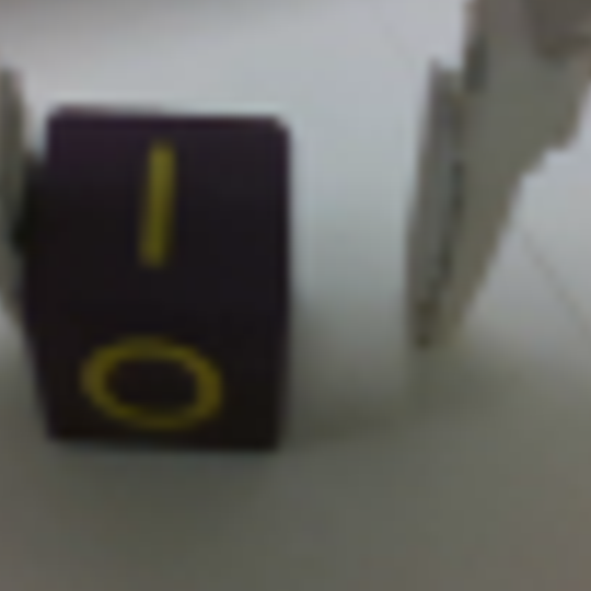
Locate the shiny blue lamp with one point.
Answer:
I don't see the shiny blue lamp anywhere in the frame.
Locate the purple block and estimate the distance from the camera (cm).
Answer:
(x=168, y=283), 14.1 cm
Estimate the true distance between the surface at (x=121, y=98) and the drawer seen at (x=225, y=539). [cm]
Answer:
I can't see the drawer here.
